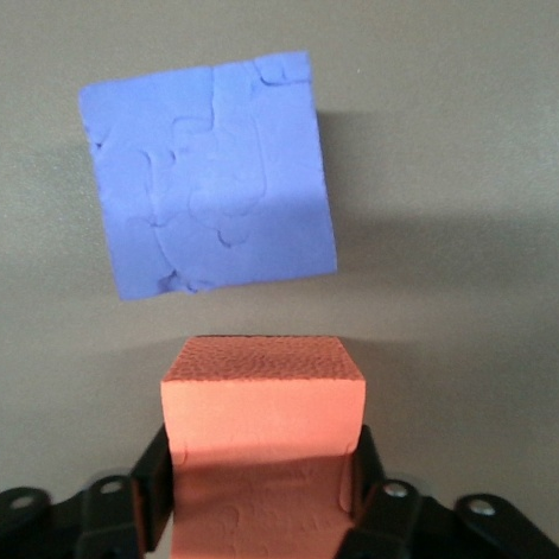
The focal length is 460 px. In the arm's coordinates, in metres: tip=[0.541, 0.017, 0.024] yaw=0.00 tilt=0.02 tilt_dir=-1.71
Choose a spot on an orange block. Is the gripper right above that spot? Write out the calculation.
Orange block: at (262, 410)
Going straight down, the gripper lands at: (265, 463)
Error right in the image ≈ 0.002 m
Error up in the image ≈ 0.032 m
Image right, in the arm's axes = (cos(yaw), sin(yaw)) = (cos(0.00), sin(0.00)) = (1.000, 0.000)
Image up, in the arm's axes = (-sin(yaw), cos(yaw)) = (0.000, 1.000)
Move = error right × image right + error up × image up = 0.002 × (1.000, 0.000) + 0.032 × (0.000, 1.000) = (0.002, 0.032) m
New position = tip + move = (0.541, 0.017) + (0.002, 0.032) = (0.543, 0.049) m
Distance to move = √(0.002² + 0.032²) = 0.032 m
Lined up (within 0.02 m)? 0.032 ≥ 0.02, so no
